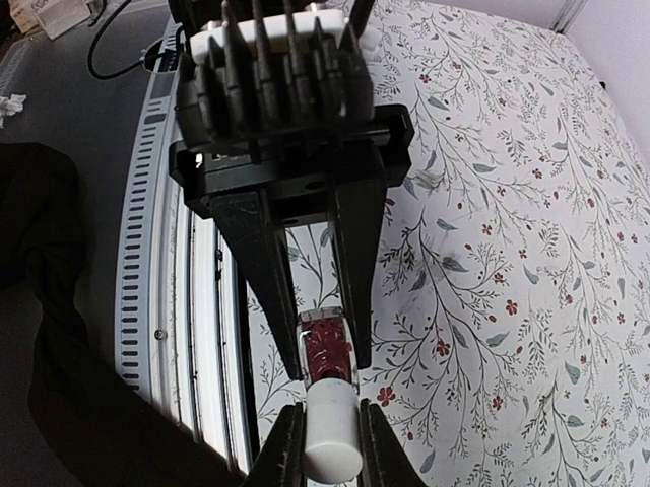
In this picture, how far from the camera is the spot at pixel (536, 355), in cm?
Roughly 32.0cm.
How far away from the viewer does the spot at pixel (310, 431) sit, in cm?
Depth: 7.6cm.
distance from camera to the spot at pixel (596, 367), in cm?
Its depth is about 31.8cm.
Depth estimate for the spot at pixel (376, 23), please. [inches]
Around 19.1in.
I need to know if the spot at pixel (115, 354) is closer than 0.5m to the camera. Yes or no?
Yes.
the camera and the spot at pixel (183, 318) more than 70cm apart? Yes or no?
No.
